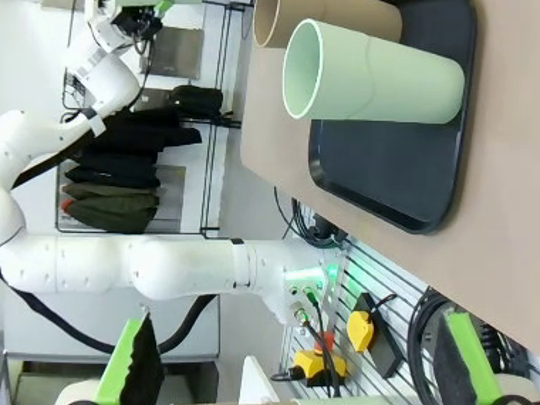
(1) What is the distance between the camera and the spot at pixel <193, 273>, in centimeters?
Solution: 96.0
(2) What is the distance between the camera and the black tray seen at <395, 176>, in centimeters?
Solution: 57.5
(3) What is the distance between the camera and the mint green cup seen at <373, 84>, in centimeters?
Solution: 41.8
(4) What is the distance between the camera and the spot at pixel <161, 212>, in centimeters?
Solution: 431.0
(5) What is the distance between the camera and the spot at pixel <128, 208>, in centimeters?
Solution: 392.5
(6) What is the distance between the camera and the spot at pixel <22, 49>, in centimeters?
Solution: 371.2
